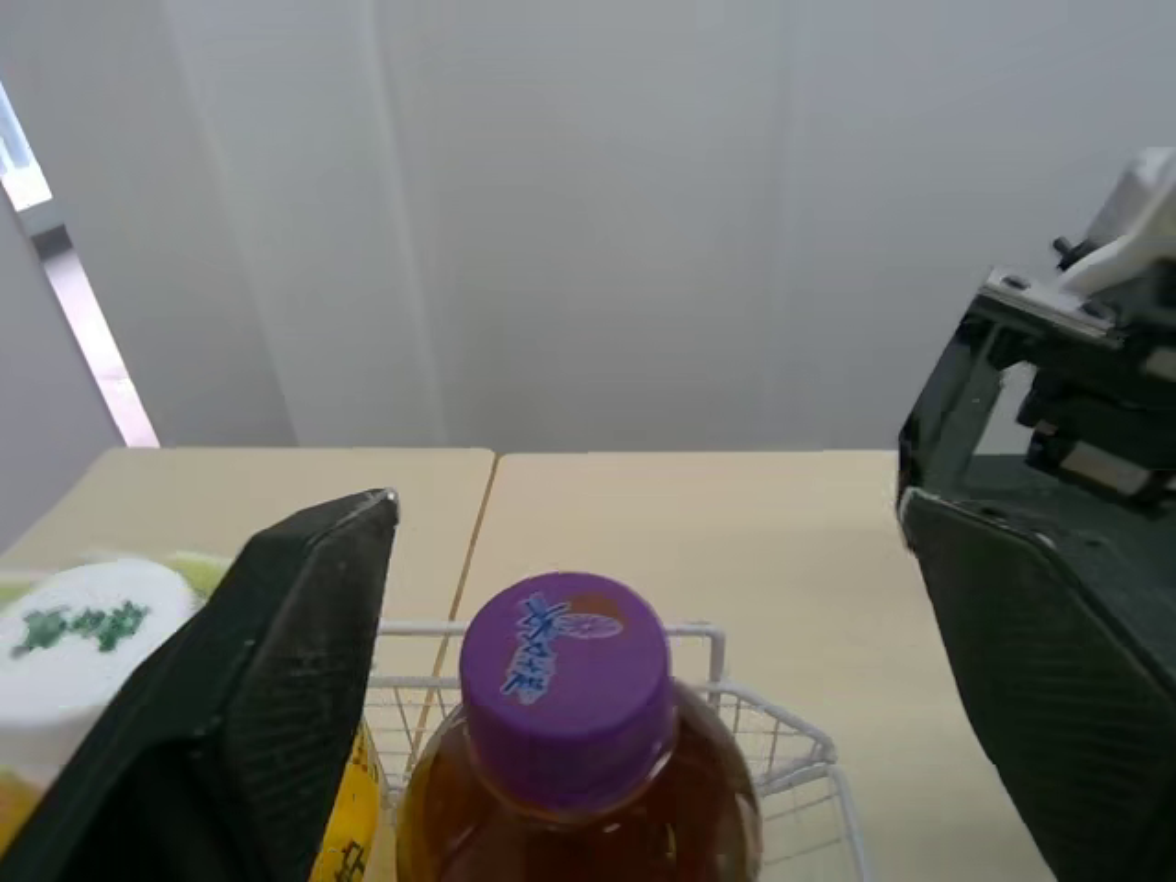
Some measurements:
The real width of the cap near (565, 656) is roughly 1 inch.
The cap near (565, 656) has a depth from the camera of 4 inches.
